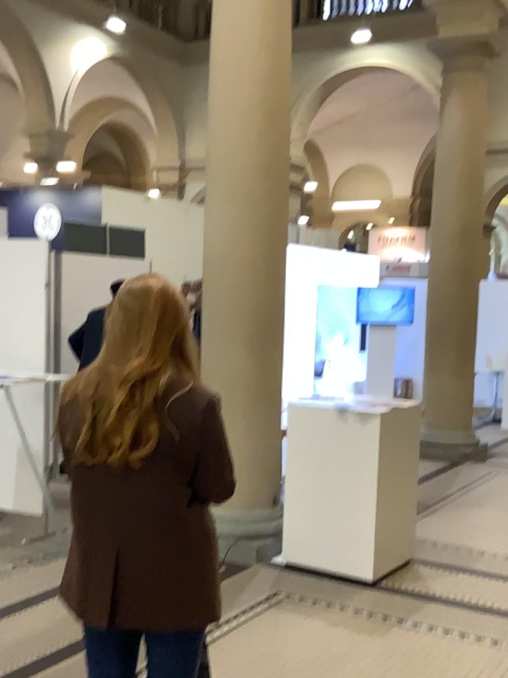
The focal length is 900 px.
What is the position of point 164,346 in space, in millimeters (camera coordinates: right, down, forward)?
(-232, 21, 2333)

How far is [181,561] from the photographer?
232 cm

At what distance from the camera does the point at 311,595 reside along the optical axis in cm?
480

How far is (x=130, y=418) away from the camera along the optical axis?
225 centimetres

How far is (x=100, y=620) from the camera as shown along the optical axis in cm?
232

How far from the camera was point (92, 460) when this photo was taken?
90.8 inches

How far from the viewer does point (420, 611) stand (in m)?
4.57

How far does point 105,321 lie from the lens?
2.40m

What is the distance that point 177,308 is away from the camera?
238 centimetres

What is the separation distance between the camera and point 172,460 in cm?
227
